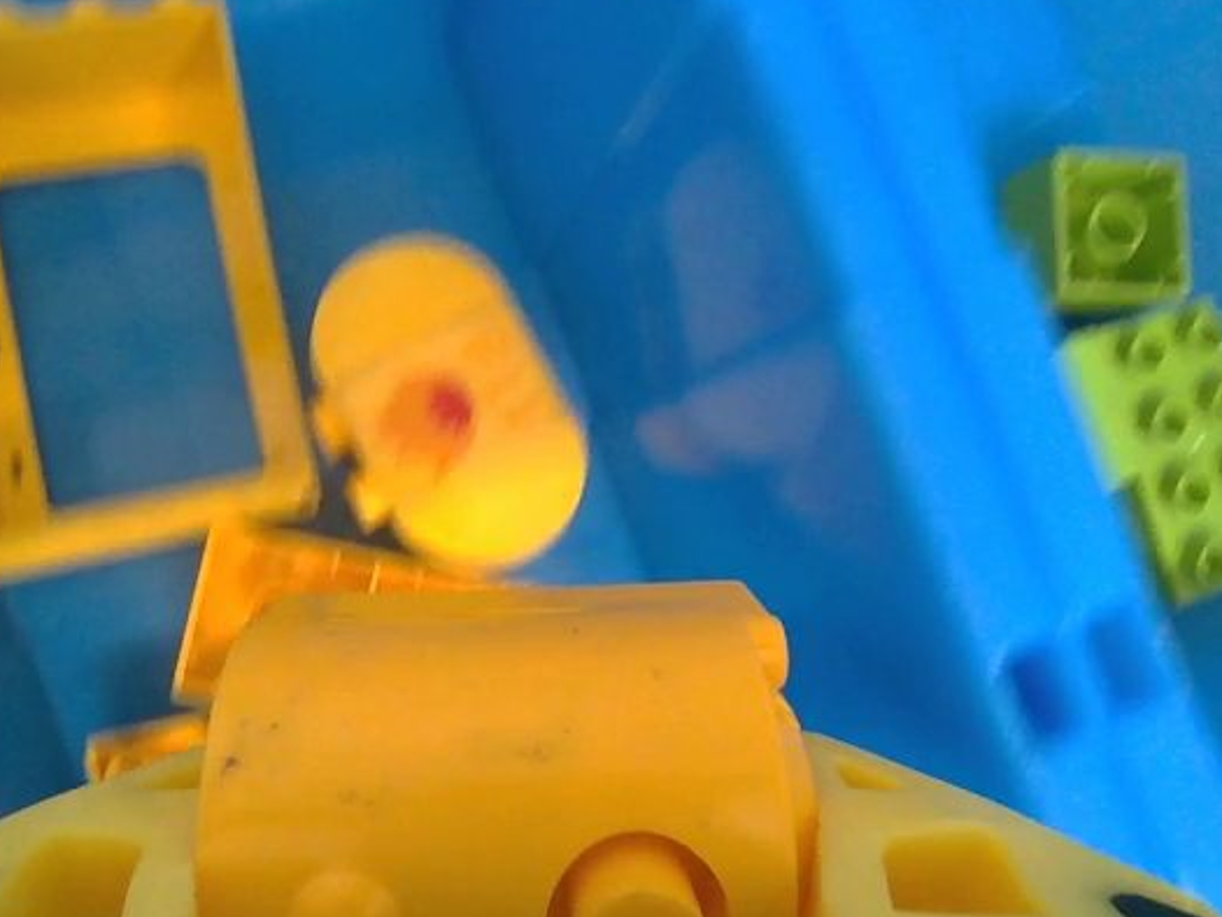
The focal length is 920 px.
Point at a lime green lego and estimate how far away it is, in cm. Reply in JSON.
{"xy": [1099, 215], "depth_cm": 20.0}
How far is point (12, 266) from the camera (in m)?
0.186
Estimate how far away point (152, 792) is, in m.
0.077
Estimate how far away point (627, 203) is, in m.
0.142
